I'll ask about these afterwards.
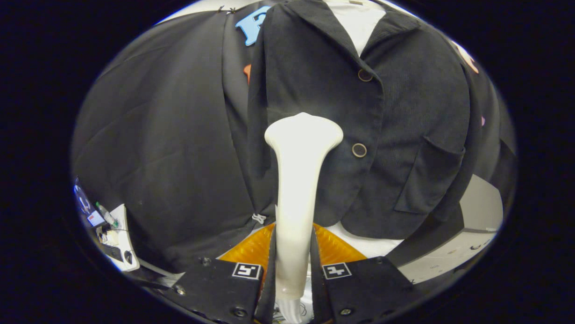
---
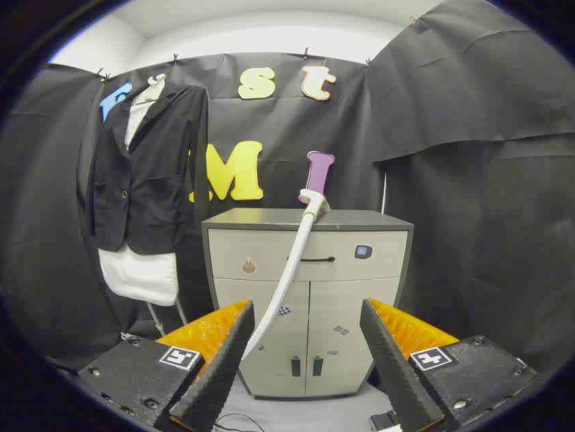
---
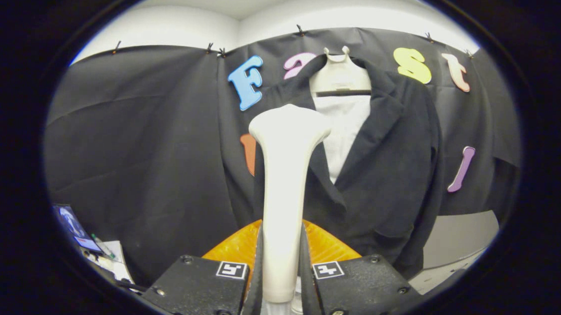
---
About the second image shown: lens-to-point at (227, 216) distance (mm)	581
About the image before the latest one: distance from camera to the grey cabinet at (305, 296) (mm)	511
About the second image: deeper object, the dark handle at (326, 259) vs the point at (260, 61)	point at (260, 61)
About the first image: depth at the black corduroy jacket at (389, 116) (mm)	158
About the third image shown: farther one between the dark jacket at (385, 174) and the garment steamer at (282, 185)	dark jacket
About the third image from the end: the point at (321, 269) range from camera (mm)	62
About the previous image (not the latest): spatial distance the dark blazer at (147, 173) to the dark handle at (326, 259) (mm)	572
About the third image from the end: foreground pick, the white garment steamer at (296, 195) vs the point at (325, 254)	point at (325, 254)
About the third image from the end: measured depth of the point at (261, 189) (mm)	1217
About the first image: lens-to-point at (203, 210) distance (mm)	923
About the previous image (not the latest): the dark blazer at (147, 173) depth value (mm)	538
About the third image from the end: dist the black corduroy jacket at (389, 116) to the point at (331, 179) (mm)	146
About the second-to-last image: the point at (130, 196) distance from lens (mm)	534
